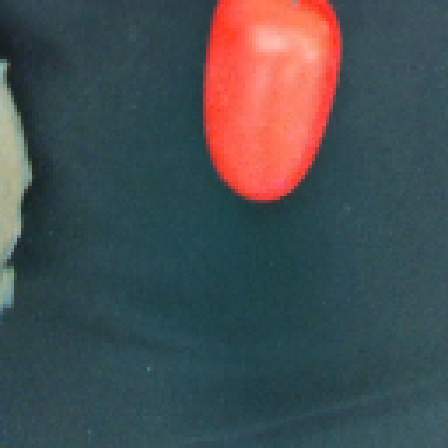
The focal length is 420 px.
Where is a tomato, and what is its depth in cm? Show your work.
Pixel: (271, 96)
Edges: (204, 101), (330, 101)
Size in pixels = 330 − 204 = 126 px
Actual size ≈ 4.5 cm
Depth = focal length × actual size ÷ size in pixels = 420 × 4.5 ÷ 126 = 15.0 cm
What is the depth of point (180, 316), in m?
0.23
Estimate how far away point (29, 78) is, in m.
0.18
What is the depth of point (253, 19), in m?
0.14
